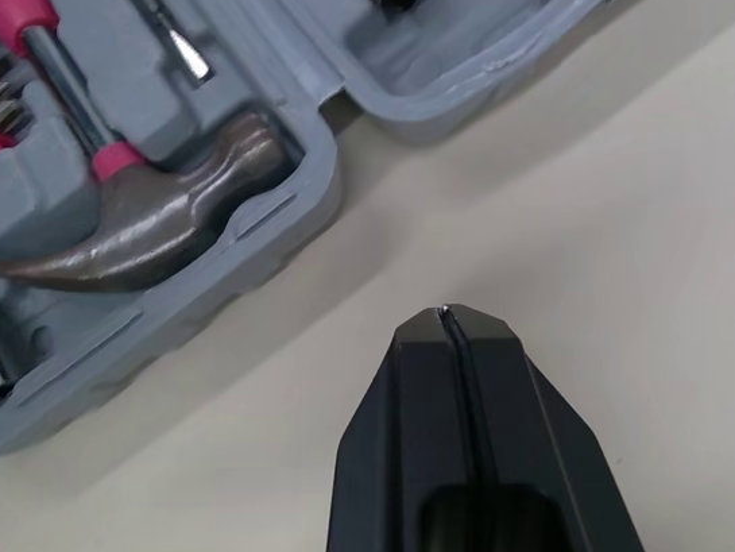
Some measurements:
quick q: the surface at <341, 483> farther from cam than the surface at <260, 517>?
Answer: no
Report the depth value at the surface at <12, 166>. Use cm.
Answer: The distance from the camera to the surface at <12, 166> comes out to 13.3 cm.
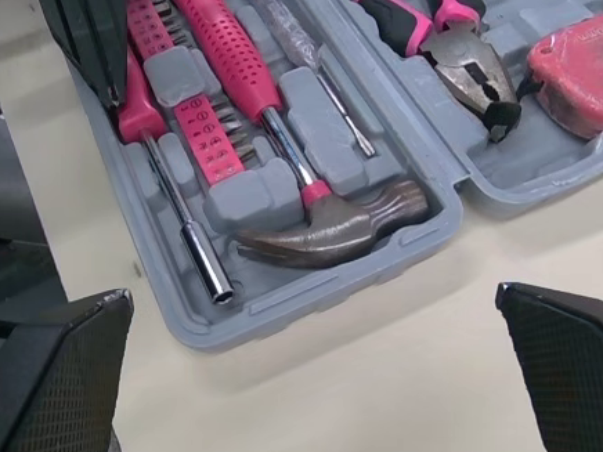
Report the depth value at the surface at <172, 201>. Use cm.
Answer: The distance from the camera to the surface at <172, 201> comes out to 22.3 cm.
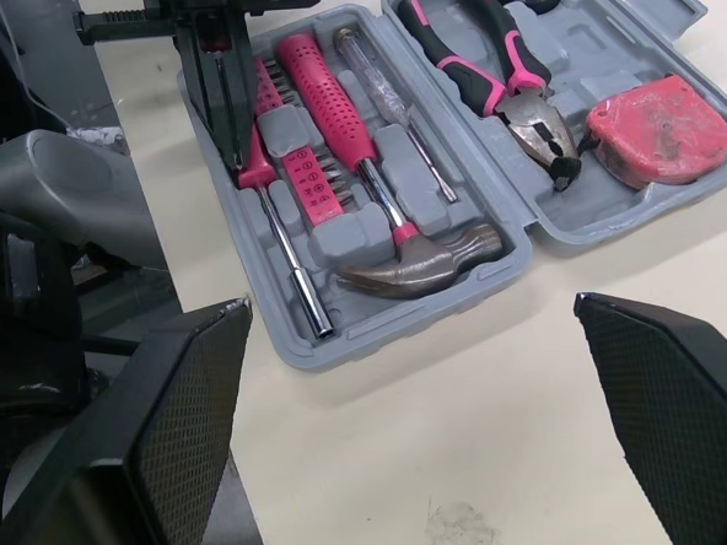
Report the depth value at the surface at <619, 424>. Use cm.
Answer: The distance from the camera to the surface at <619, 424> comes out to 8.7 cm.
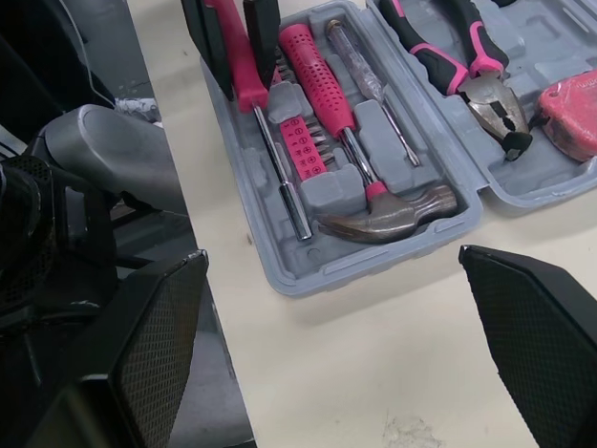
Report the depth value at the surface at <447, 183>. Use cm.
Answer: The distance from the camera to the surface at <447, 183> comes out to 20.9 cm.
